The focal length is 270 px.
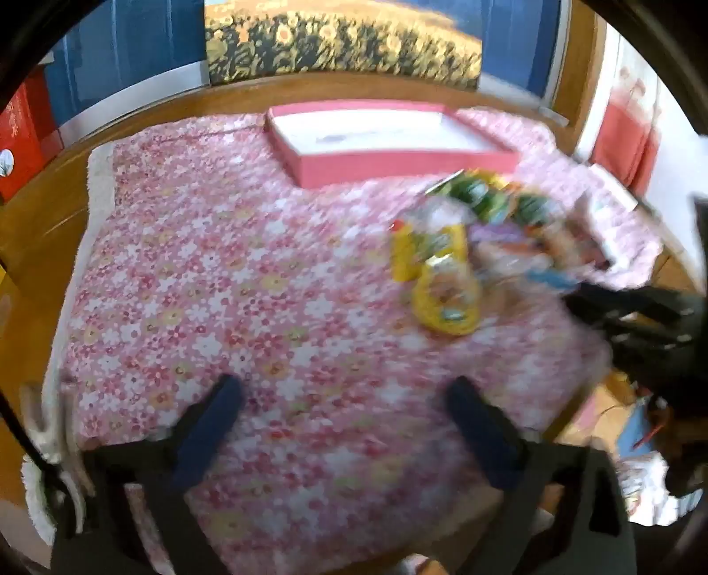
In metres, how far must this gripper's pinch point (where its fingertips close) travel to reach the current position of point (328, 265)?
0.058

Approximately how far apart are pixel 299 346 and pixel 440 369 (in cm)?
6.2

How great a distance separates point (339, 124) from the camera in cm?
29.7

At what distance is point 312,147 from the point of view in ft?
0.818

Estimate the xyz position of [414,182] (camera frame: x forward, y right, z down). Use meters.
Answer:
(0.212, 0.062, -0.102)

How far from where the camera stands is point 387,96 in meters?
0.314

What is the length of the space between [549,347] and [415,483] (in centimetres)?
9.9

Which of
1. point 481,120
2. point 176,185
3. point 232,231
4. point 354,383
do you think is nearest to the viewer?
point 354,383

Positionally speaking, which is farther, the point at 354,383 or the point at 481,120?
the point at 481,120

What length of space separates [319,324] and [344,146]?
0.217 m

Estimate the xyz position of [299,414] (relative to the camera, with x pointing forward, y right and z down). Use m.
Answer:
(0.098, -0.017, 0.044)

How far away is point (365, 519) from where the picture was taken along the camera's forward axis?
0.073 meters

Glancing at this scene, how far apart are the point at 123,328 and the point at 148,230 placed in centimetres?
8.3

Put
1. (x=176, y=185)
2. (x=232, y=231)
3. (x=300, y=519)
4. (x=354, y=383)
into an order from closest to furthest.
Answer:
(x=300, y=519)
(x=354, y=383)
(x=232, y=231)
(x=176, y=185)

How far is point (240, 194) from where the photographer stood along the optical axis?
18.5 centimetres

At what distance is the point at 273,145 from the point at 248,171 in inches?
2.65

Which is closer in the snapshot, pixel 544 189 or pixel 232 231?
pixel 232 231

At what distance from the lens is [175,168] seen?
0.724ft

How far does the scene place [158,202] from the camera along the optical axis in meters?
0.178

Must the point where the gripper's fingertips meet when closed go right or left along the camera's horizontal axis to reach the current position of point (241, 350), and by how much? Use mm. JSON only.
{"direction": "left", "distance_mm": 45}

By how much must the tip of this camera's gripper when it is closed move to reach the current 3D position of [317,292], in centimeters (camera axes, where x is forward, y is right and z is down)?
(0.6, -1.2, -3.9)

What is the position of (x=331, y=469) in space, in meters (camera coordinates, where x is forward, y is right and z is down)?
(0.083, -0.004, 0.060)

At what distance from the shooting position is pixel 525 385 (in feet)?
0.331

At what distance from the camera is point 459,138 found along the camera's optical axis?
1.024 feet

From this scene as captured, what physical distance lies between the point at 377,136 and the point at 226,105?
19.3 centimetres

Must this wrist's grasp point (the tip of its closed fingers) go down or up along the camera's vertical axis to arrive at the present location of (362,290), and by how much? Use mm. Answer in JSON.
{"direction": "up", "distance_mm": 40}

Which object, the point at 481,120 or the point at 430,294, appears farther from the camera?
the point at 481,120
